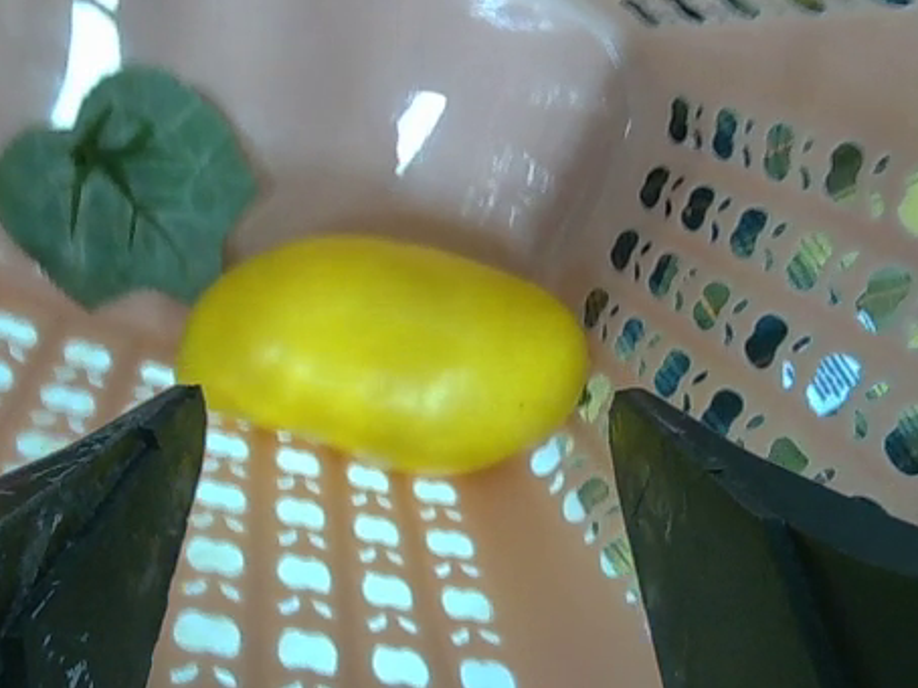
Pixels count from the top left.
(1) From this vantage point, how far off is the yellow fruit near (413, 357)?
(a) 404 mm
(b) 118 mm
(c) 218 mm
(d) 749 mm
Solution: c
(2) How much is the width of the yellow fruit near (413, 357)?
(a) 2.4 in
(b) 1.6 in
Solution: a
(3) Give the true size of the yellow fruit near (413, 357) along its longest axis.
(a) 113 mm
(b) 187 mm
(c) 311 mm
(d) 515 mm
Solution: a
